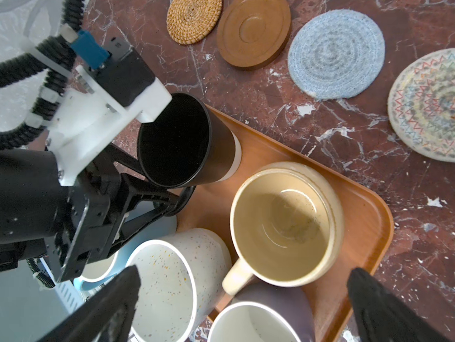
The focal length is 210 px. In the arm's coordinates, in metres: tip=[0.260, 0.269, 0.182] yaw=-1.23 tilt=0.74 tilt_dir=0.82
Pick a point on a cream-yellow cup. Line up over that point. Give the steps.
Cream-yellow cup: pixel (286, 223)
Spot straight below the gripper: (293, 226)
Offset right in the picture ~ -0.008 m
Offset up in the picture ~ 0.003 m
Picture right, in the arm's axes = (cos(yaw), sin(yaw)) = (cos(-1.23), sin(-1.23)) = (0.334, -0.942)
Picture up, in the arm's axes = (-sin(yaw), cos(yaw)) = (0.942, 0.334)
Move = offset right * picture right + offset up * picture up = -0.008 * (0.334, -0.942) + 0.003 * (0.942, 0.334) = (0.000, 0.009) m
Target = tip + move = (0.260, 0.269) + (0.000, 0.009) = (0.260, 0.278) m
Distance to move = sqrt(0.000**2 + 0.009**2) = 0.009 m
Lined up already (within 0.02 m)? 0.009 < 0.02, so yes
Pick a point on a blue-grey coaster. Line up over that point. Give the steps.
Blue-grey coaster: pixel (335, 54)
Spot straight below the gripper: (293, 226)
Offset right in the picture ~ 0.061 m
Offset up in the picture ~ 0.189 m
Picture right, in the arm's axes = (cos(yaw), sin(yaw)) = (cos(-1.23), sin(-1.23)) = (0.334, -0.942)
Picture up, in the arm's axes = (-sin(yaw), cos(yaw)) = (0.942, 0.334)
Move = offset right * picture right + offset up * picture up = 0.061 * (0.334, -0.942) + 0.189 * (0.942, 0.334) = (0.198, 0.006) m
Target = tip + move = (0.260, 0.269) + (0.198, 0.006) = (0.458, 0.275) m
Distance to move = sqrt(0.198**2 + 0.006**2) = 0.198 m
Lined up already (within 0.02 m)? 0.198 >= 0.02, so no
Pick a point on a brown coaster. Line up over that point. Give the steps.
Brown coaster: pixel (253, 27)
Spot straight below the gripper: (293, 226)
Offset right in the picture ~ -0.042 m
Offset up in the picture ~ 0.253 m
Picture right, in the arm's axes = (cos(yaw), sin(yaw)) = (cos(-1.23), sin(-1.23)) = (0.334, -0.942)
Picture up, in the arm's axes = (-sin(yaw), cos(yaw)) = (0.942, 0.334)
Move = offset right * picture right + offset up * picture up = -0.042 * (0.334, -0.942) + 0.253 * (0.942, 0.334) = (0.224, 0.124) m
Target = tip + move = (0.260, 0.269) + (0.224, 0.124) = (0.484, 0.393) m
Distance to move = sqrt(0.224**2 + 0.124**2) = 0.256 m
Lined up already (within 0.02 m)? 0.256 >= 0.02, so no
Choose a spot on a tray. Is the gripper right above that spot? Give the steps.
Tray: pixel (367, 214)
Spot straight below the gripper: (293, 226)
Offset right in the picture ~ 0.076 m
Offset up in the picture ~ 0.014 m
Picture right, in the arm's axes = (cos(yaw), sin(yaw)) = (cos(-1.23), sin(-1.23)) = (0.334, -0.942)
Picture up, in the arm's axes = (-sin(yaw), cos(yaw)) = (0.942, 0.334)
Move = offset right * picture right + offset up * picture up = 0.076 * (0.334, -0.942) + 0.014 * (0.942, 0.334) = (0.039, -0.067) m
Target = tip + move = (0.260, 0.269) + (0.039, -0.067) = (0.299, 0.202) m
Distance to move = sqrt(0.039**2 + (-0.067)**2) = 0.078 m
Lined up (within 0.02 m)? 0.078 >= 0.02, so no
